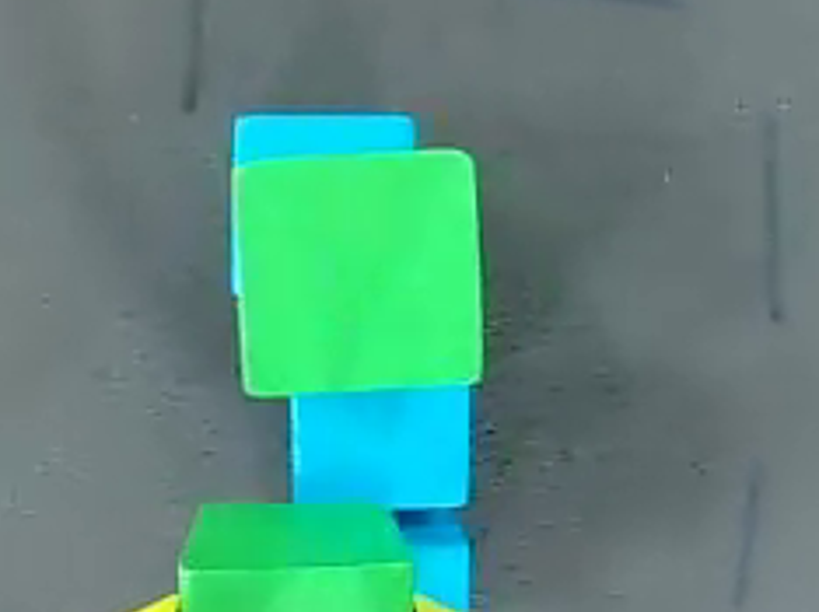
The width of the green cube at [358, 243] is 28 mm.
